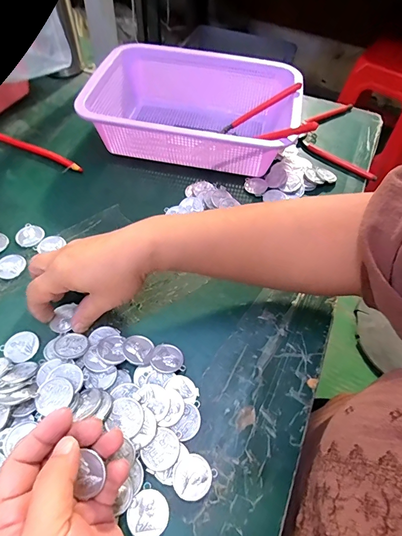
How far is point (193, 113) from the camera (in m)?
0.43
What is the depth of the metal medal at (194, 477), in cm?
25.9
